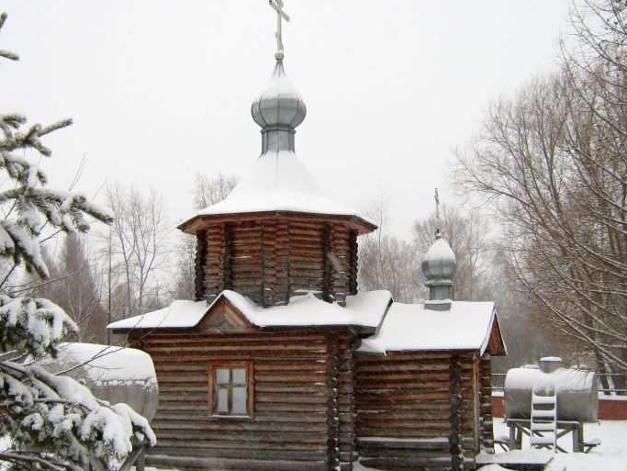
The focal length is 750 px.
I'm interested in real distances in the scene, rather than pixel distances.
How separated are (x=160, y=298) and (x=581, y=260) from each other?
3357cm

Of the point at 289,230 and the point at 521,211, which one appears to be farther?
the point at 521,211

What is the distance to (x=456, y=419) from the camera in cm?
1674

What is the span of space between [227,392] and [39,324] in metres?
11.8

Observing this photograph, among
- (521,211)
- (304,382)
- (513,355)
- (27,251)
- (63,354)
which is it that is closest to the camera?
(27,251)

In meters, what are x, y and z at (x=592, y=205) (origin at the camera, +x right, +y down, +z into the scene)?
(4.43, -0.48, 12.10)

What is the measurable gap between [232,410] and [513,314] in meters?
49.8

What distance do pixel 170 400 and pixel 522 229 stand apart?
17.1 m

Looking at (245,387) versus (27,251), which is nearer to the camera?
(27,251)

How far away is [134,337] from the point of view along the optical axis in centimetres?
1735

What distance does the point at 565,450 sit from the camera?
2312 centimetres

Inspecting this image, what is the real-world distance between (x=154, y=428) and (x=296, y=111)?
8.86 metres

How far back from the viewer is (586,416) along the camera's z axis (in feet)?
71.0

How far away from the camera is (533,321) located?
89.6ft

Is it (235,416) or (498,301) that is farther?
(498,301)

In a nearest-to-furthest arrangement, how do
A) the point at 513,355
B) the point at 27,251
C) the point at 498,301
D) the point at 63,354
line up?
the point at 27,251 → the point at 63,354 → the point at 513,355 → the point at 498,301

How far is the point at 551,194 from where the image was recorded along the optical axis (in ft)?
93.5

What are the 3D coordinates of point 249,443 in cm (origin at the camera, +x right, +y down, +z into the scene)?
(-140, 454, 1622)

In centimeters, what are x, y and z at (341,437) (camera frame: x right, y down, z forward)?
(61, 434, 1606)

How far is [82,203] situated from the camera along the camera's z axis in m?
5.62

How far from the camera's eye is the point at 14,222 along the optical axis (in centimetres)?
571

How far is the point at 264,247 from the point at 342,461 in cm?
514

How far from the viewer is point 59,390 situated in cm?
570
